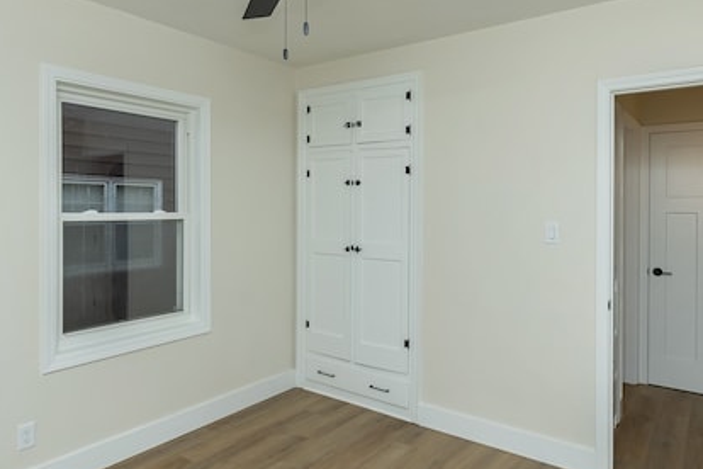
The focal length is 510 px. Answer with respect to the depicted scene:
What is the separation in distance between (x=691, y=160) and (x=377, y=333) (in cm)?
278

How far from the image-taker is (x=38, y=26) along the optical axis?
2.54 m

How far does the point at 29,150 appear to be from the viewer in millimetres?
2538

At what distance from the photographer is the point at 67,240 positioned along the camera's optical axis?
2.80 meters

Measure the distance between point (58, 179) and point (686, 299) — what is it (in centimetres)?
444

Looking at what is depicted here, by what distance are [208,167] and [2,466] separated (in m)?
1.94

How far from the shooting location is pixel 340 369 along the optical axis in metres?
3.89

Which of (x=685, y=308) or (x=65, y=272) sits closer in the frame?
(x=65, y=272)

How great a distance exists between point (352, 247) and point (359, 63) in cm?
133

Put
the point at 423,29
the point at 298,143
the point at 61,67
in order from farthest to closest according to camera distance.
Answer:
the point at 298,143 → the point at 423,29 → the point at 61,67

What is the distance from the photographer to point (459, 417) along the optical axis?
3321 millimetres

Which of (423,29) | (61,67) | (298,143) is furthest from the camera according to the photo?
(298,143)

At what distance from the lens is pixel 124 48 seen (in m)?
2.90

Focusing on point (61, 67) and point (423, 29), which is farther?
point (423, 29)

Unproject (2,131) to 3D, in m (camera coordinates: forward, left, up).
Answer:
(2.44, 1.67, 0.49)

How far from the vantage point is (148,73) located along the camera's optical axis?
3.03 metres

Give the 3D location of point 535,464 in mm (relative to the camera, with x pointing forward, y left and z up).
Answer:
(2960, -1045, -1302)

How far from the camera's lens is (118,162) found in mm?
3041

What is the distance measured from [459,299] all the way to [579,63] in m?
1.56

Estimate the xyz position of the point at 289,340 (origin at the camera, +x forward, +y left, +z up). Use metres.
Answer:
(4.11, 0.49, -0.84)

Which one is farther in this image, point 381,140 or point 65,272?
point 381,140

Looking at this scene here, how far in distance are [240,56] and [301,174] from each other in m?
0.97

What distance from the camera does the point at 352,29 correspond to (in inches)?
123
